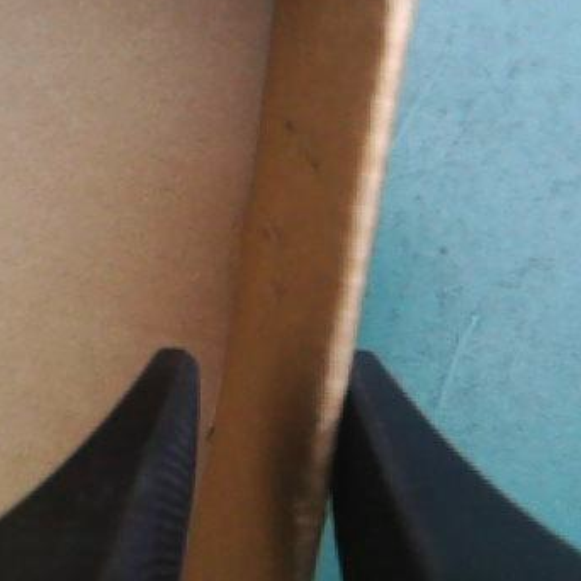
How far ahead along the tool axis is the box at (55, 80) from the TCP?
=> About 0.097 m.
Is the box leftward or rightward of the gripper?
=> Left, I think.
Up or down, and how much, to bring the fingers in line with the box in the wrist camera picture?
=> Nudge it 0.026 m up.
